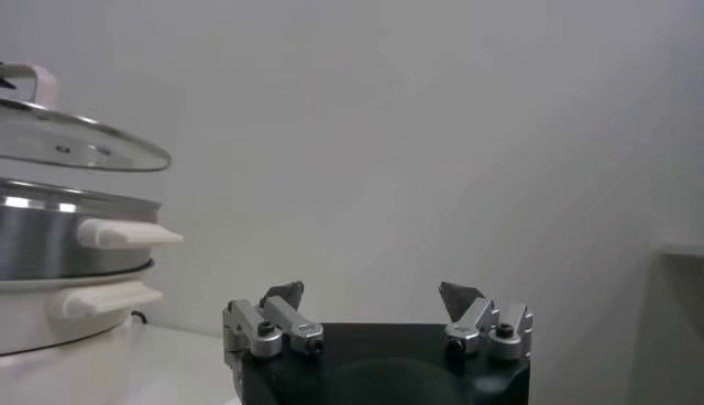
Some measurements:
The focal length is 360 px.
From where the camera sits, does the spot at pixel <513, 58> lie nearer than the pot @ <55, 238>?
no
please estimate depth for the spot at pixel <76, 200>
Tell me briefly.
Around 0.296 metres.
What's the camera's distance to the spot at pixel <200, 172>? Answer in a sentence.
The spot at pixel <200, 172> sits about 0.664 metres away.
What's the distance between the pot @ <55, 238> and the spot at pixel <537, 276>? Tell me briefly.
~0.632 metres
how far between the spot at pixel <282, 219> and the spot at pixel <92, 106>
Answer in a sentence.
I'd say 0.437 metres.
